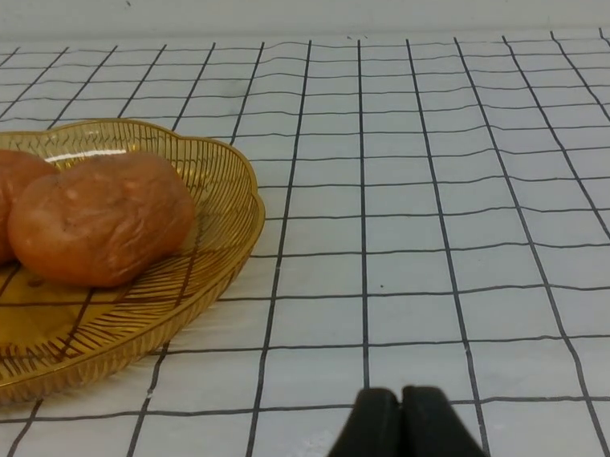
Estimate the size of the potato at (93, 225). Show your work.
Actual size ~ 8.9 cm
Edges: (17, 258), (185, 187)
Size in pixels = sqrt((185 - 17)**2 + (258 - 187)**2) = 182 px
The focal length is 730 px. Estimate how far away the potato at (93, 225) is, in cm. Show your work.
Distance = focal length * actual size / size in pixels = 730 * 8.9 / 182 = 35.7 cm
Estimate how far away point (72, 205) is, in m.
0.352
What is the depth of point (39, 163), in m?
0.404
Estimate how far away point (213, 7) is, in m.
0.730
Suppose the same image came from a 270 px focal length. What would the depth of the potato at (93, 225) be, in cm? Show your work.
Distance = focal length * actual size / size in pixels = 270 * 8.9 / 182 = 13.2 cm
